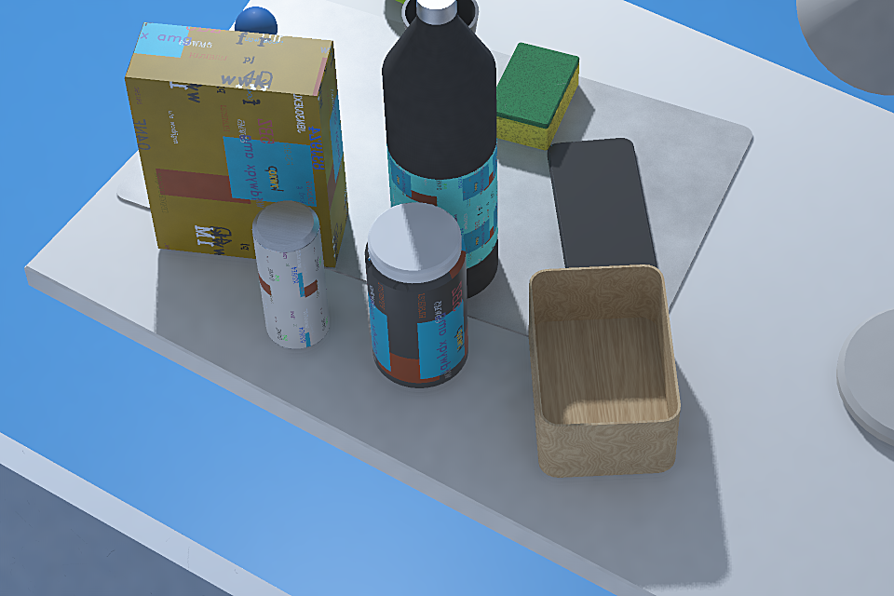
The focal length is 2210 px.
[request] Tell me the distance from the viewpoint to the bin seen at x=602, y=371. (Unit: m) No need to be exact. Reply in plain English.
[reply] It's about 1.8 meters away.
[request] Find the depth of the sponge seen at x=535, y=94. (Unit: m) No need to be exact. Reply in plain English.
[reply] 1.9 meters.
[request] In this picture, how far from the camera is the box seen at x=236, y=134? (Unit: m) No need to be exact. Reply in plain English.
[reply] That's 1.8 meters.
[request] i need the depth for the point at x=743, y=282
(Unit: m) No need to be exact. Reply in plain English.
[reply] Approximately 1.9 meters.
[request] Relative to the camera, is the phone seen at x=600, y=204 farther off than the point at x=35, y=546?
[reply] yes
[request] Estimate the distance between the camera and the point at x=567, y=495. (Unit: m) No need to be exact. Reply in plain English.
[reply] 1.7 meters from the camera.
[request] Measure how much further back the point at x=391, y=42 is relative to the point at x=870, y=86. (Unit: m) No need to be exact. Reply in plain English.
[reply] Around 0.5 meters deeper.
